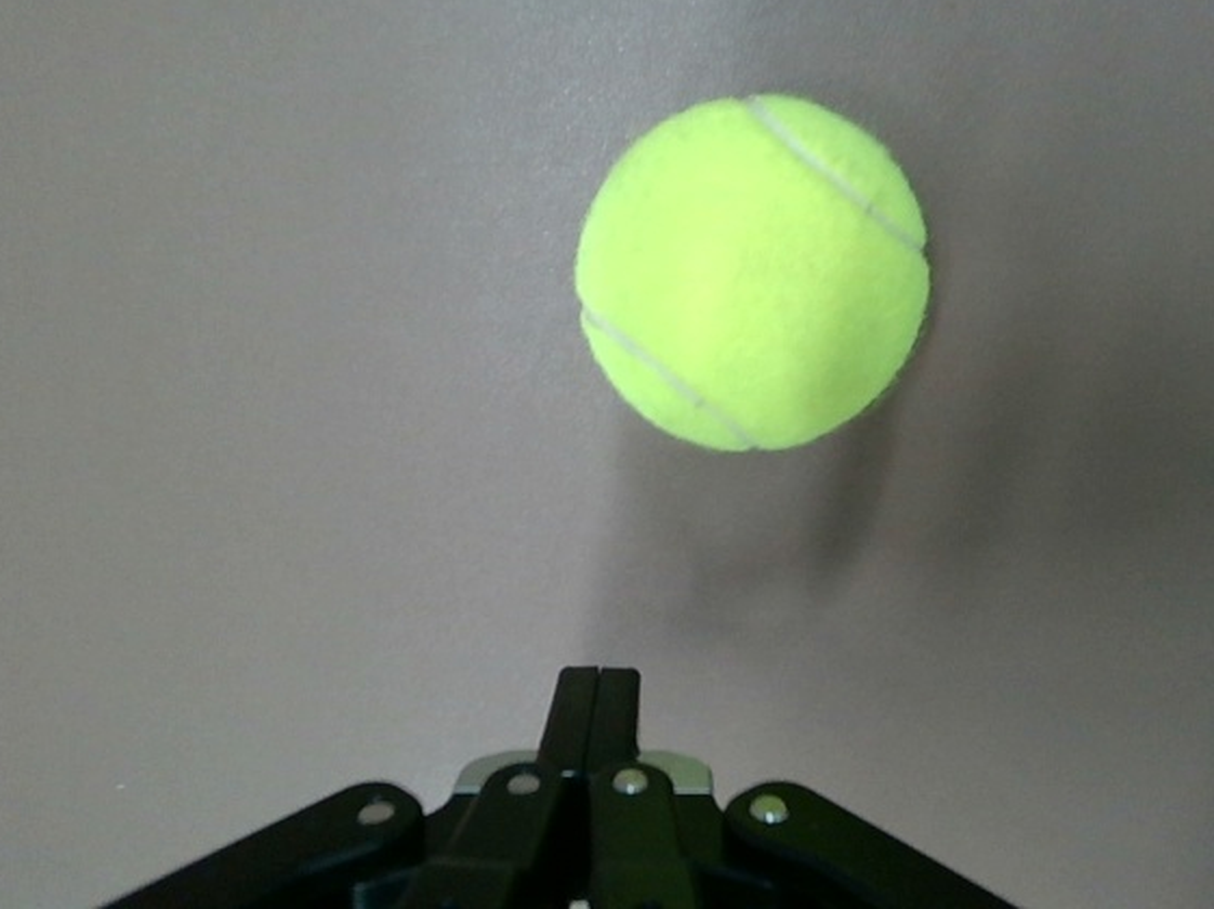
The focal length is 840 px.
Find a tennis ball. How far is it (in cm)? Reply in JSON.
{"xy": [756, 280], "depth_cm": 12.8}
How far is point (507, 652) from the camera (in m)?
0.209
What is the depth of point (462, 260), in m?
0.190
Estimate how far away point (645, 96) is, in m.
0.176
